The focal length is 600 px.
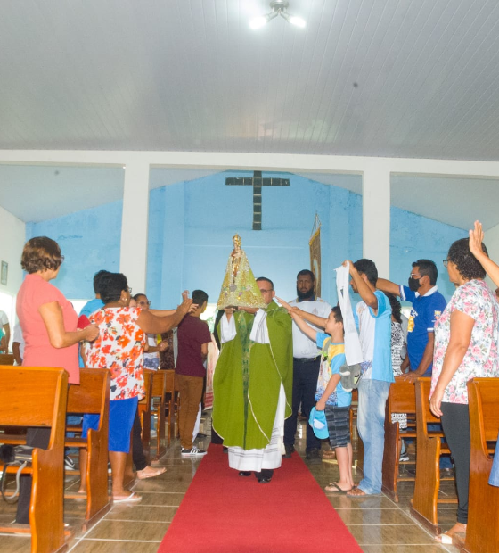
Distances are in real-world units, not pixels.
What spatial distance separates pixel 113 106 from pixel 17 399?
5.19m

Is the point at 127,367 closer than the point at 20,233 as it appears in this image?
Yes

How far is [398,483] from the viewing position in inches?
192

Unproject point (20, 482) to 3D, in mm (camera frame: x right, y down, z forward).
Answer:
(-1228, 1104, 3197)

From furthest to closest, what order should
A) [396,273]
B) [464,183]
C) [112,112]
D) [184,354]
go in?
[396,273] → [464,183] → [112,112] → [184,354]

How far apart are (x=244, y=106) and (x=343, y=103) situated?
120 cm

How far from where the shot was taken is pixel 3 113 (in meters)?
7.47

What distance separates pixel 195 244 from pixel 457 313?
11122 millimetres

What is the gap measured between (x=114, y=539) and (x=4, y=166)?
8.94m

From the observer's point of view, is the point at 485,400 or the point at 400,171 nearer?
the point at 485,400

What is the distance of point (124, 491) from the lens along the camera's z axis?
4.10 meters

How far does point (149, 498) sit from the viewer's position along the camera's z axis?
4.17 meters

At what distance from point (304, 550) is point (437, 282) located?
10.9 metres

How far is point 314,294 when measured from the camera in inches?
255

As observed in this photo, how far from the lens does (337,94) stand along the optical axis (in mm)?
6996

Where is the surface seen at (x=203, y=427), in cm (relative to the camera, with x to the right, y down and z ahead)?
(-63, 206, 814)

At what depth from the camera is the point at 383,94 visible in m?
6.93

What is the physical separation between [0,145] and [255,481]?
6219mm

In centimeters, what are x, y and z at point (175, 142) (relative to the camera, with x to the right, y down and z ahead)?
(-104, -187, 834)

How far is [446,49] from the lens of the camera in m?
6.04

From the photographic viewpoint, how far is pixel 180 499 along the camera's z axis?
4172 mm

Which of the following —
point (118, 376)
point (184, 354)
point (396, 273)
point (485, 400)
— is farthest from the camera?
point (396, 273)

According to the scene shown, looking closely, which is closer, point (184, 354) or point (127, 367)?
point (127, 367)
